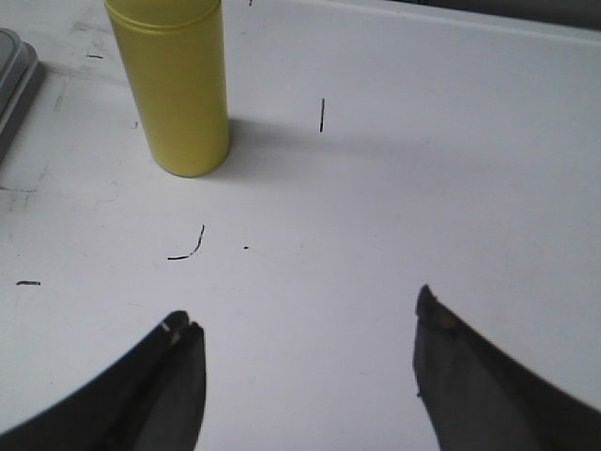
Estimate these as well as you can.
> From the wrist camera's view, toward which side should the tall yellow plastic squeeze bottle at [170, 39] be moved to get in line with the gripper?
(1) left (2) right
2
> Would the gripper be moving away from the grey digital scale at [17, 55] if it traveled left?
(1) No (2) Yes
1
> moving the gripper 130 millimeters forward: do the fingertips end up past the tall yellow plastic squeeze bottle at [170, 39]?
(1) Yes (2) No
2
